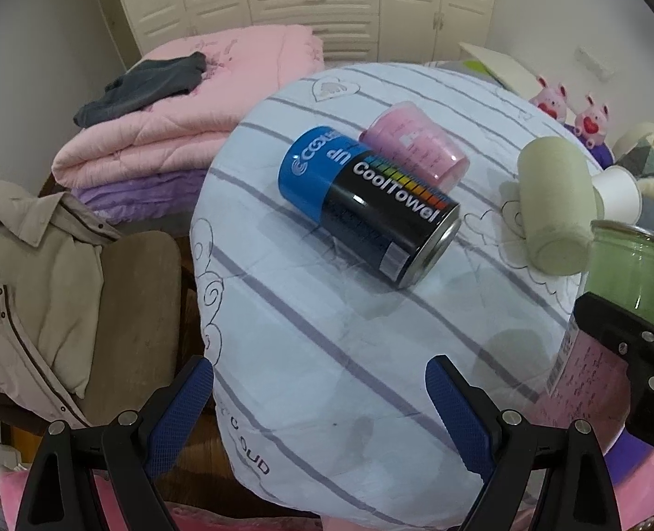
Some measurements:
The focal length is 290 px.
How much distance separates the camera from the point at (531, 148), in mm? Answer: 189
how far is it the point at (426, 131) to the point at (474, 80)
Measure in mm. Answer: 308
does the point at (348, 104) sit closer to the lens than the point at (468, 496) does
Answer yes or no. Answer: No
